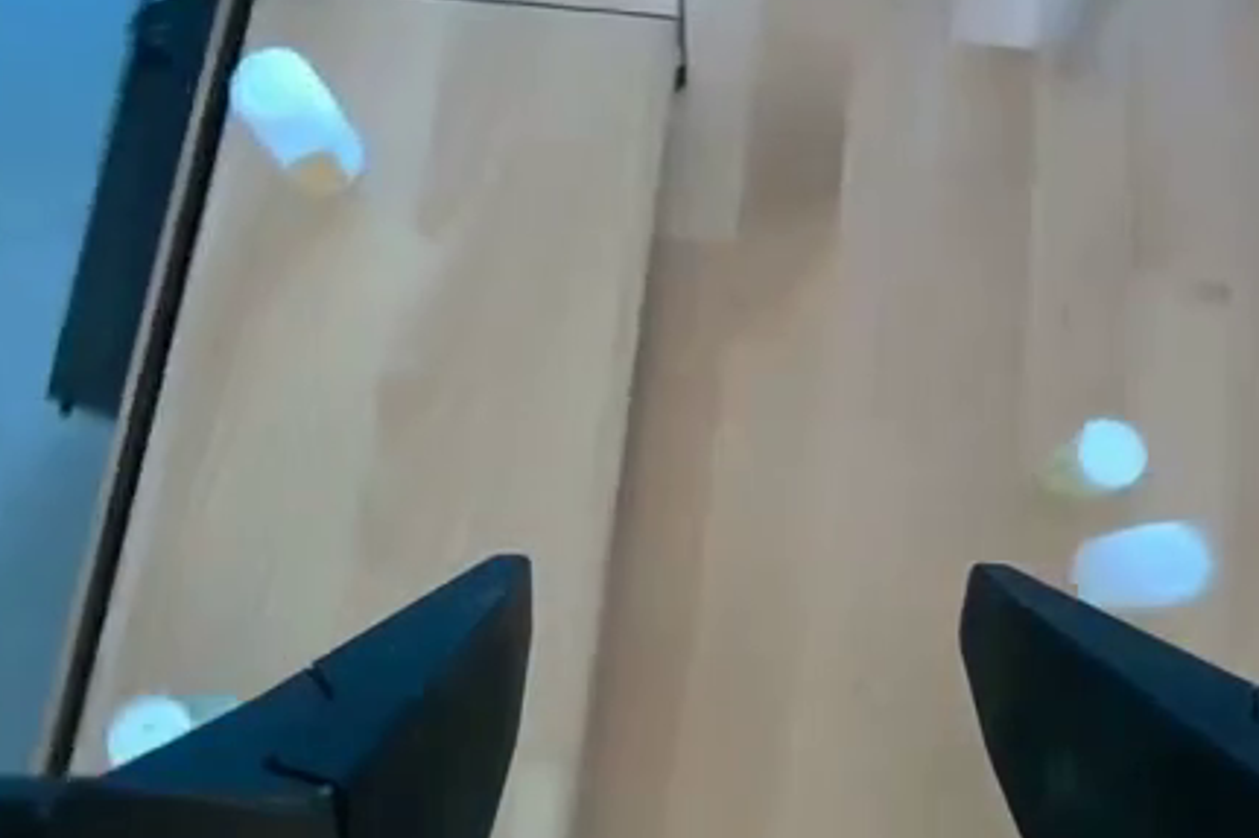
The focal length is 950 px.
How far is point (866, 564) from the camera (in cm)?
42.4
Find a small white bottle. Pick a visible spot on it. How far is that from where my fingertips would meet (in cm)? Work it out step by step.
Where the fingertips would meet: pixel (753, 606), depth ~ 11.0 cm
Small white bottle: pixel (284, 100), depth ~ 35.9 cm
Ahead = object depth - fingertip depth = 35.9 - 11.0 = 24.9 cm
Right of the fingertips ~ -15.6 cm
Down from the fingertips ~ -14.9 cm
Total distance = sqrt(ahead**2 + right**2 + down**2) = sqrt(24.9**2 + (-15.6)**2 + (-14.9)**2) = 32.9 cm
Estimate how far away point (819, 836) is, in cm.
40.1
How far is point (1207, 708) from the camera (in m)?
0.07
